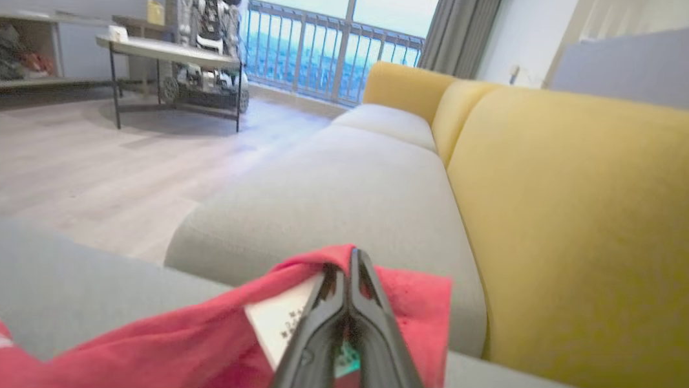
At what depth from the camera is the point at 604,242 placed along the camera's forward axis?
0.387 m

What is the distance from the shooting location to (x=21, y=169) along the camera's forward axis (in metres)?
1.205

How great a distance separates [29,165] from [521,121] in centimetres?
174.9

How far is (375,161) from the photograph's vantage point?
38.86 inches

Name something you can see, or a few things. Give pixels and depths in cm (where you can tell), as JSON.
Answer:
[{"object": "sofa", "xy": [576, 231], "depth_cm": 42.7}, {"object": "white label", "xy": [278, 326]}]

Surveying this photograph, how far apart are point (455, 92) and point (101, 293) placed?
201.3 cm

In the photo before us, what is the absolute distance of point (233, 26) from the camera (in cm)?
268.4

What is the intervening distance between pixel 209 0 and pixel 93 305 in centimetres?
280.4

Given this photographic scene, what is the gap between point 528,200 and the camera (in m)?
0.588

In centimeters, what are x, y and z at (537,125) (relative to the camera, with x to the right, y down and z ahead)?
(41.0, -14.5, 69.6)

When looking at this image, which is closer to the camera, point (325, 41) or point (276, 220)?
point (276, 220)

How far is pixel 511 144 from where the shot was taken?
2.567ft

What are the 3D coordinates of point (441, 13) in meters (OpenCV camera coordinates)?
(0.921, -1.696, 3.213)

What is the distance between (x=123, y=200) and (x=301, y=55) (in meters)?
3.067

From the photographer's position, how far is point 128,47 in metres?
1.701

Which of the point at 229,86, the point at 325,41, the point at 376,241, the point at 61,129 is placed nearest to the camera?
the point at 376,241

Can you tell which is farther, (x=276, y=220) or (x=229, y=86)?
(x=229, y=86)

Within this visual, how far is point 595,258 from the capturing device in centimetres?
39.2
